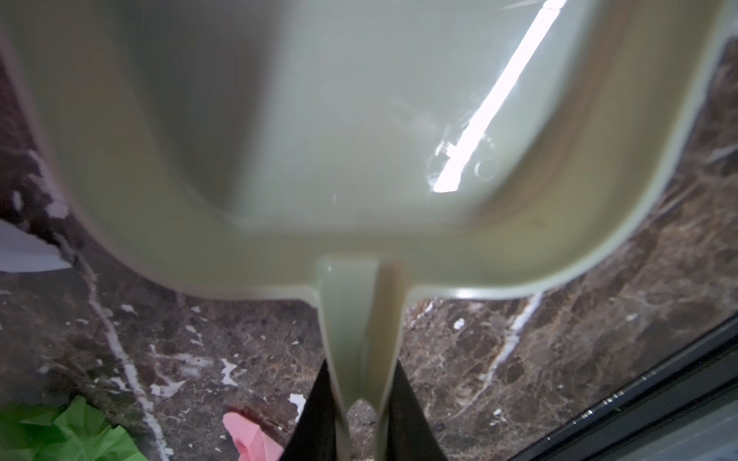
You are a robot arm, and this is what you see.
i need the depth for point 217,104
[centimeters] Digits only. 6.7
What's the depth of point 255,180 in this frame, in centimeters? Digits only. 7.5
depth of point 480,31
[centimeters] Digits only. 6.1
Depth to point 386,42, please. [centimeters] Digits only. 6.2
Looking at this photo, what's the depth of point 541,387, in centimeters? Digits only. 12.9
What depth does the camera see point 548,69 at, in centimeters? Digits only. 6.4
